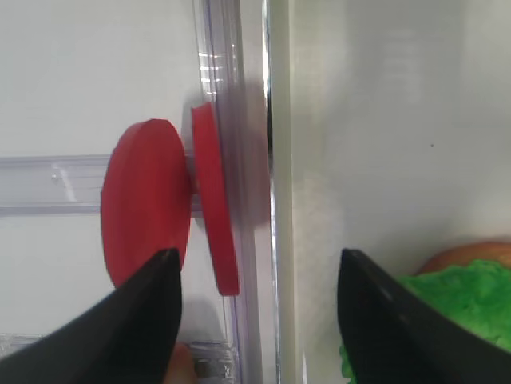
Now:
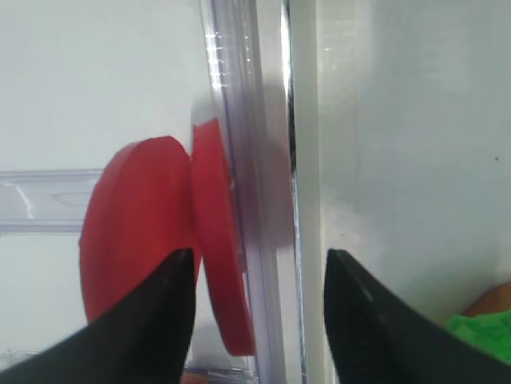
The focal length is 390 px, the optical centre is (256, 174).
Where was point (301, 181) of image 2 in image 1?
[276, 165]
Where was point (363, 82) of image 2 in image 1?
[327, 81]
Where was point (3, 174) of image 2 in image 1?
[7, 159]
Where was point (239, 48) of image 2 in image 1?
[227, 51]
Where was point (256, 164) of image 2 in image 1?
[238, 150]
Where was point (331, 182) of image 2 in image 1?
[301, 166]
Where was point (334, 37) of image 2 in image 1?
[304, 44]
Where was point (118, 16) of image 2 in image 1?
[123, 21]
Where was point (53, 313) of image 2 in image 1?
[45, 293]
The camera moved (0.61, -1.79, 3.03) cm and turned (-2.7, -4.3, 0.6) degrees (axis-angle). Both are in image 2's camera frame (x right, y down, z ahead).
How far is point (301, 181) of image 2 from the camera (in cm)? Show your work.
Same point in image 1: (276, 165)
Lens distortion: small
Corrected for the turn = (276, 165) rotated by (2.7, 4.3, -0.6) degrees = (305, 146)
Shift in y = 146 - 181 = -35 px
Pixels from centre = 146 - 174 = -28 px
Depth = (focal length * move down - pixels from centre * move ahead) / shift = (390 * (-1.79) - (-28) * 3.03) / (-35) = (-698.1 - (-84.84)) / (-35) = -613.26 / (-35) = 17.5 cm
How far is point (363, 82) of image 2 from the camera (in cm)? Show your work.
Same point in image 1: (327, 81)
Lens distortion: small
Corrected for the turn = (327, 81) rotated by (2.7, 4.3, -0.6) degrees = (358, 59)
Shift in y = 59 - 82 = -23 px
Pixels from centre = 59 - 174 = -115 px
Depth = (focal length * move down - pixels from centre * move ahead) / shift = (390 * (-1.79) - (-115) * 3.03) / (-23) = (-698.1 - (-348.45)) / (-23) = -349.65 / (-23) = 15.2 cm
